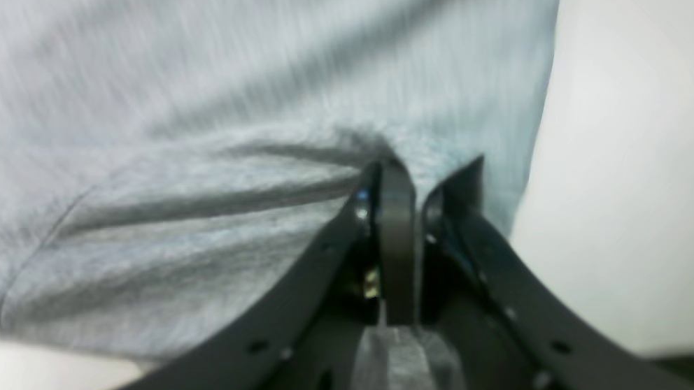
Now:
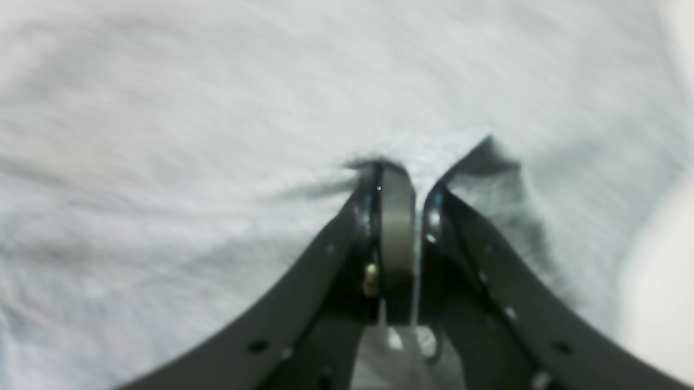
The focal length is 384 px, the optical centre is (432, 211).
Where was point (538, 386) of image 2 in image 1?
on the gripper
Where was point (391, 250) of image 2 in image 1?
moved
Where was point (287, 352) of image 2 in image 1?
on the gripper
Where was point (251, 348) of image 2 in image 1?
on the gripper
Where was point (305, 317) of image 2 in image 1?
on the gripper
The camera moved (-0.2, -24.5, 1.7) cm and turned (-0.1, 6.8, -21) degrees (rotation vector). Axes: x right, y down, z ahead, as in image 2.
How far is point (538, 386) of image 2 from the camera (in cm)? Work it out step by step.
Same point in image 1: it moves with the camera, so can't triangulate
Depth ≈ 5.6 cm
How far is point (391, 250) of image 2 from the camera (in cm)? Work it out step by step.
Same point in image 1: it moved, so can't triangulate
Depth ≈ 9.2 cm
